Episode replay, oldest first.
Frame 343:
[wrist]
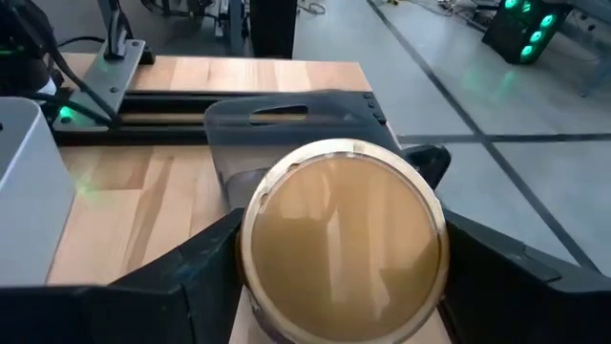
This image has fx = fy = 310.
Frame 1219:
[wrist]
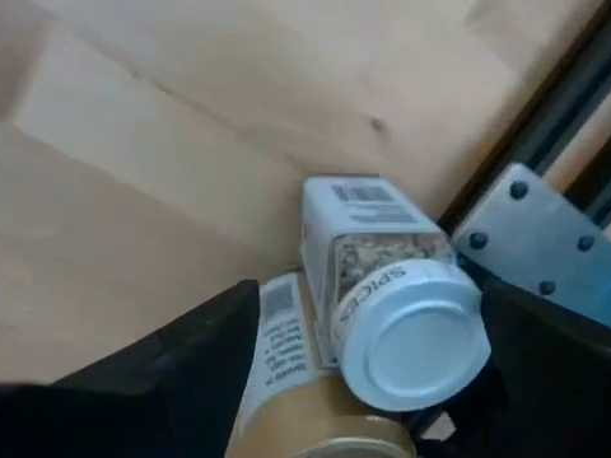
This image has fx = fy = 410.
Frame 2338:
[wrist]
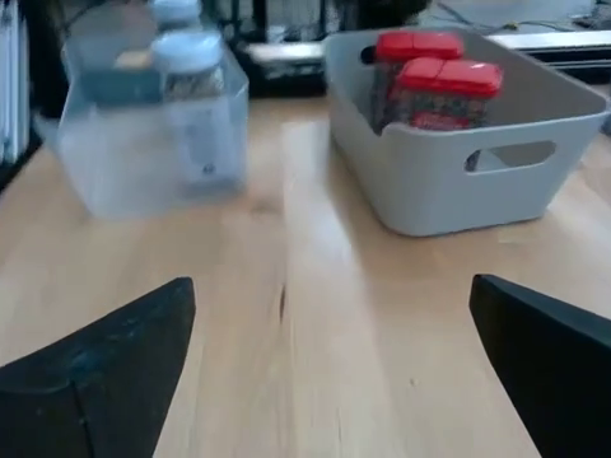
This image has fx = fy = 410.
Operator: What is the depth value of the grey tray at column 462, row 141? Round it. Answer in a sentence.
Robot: As far as I can tell, the grey tray at column 462, row 141 is 24 centimetres from the camera.
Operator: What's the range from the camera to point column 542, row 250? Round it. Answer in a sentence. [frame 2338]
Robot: Looking through the camera, point column 542, row 250 is about 28 centimetres away.
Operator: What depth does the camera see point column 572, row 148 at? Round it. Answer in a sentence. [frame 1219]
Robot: The camera sees point column 572, row 148 at a depth of 21 centimetres.
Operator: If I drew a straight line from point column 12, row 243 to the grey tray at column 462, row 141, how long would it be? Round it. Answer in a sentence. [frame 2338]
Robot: As the crow flies, point column 12, row 243 to the grey tray at column 462, row 141 is 30 centimetres.
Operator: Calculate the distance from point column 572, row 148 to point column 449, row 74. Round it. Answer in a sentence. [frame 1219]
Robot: The segment joining point column 572, row 148 and point column 449, row 74 has a length of 8 centimetres.
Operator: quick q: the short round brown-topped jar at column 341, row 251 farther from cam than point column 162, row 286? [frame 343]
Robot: Yes.
